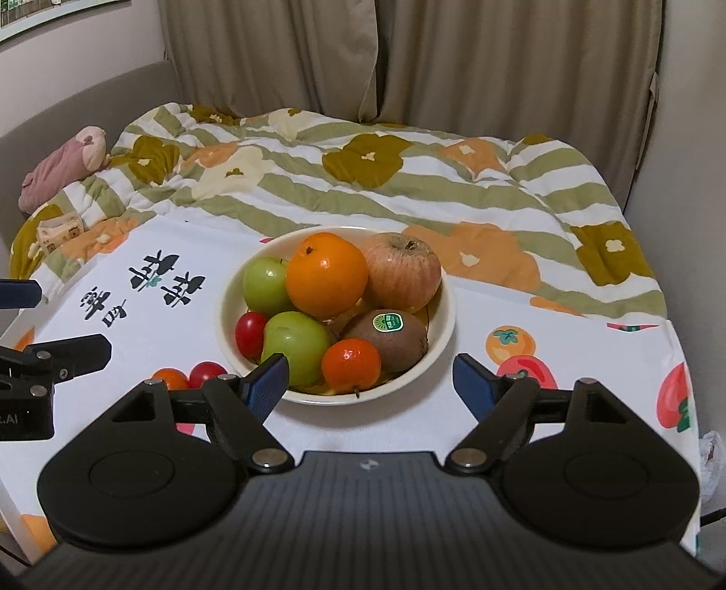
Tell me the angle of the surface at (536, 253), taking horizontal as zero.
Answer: 7°
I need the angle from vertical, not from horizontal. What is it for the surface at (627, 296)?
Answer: 61°
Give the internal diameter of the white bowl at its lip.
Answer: 18.8 centimetres
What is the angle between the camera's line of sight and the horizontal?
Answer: 45°
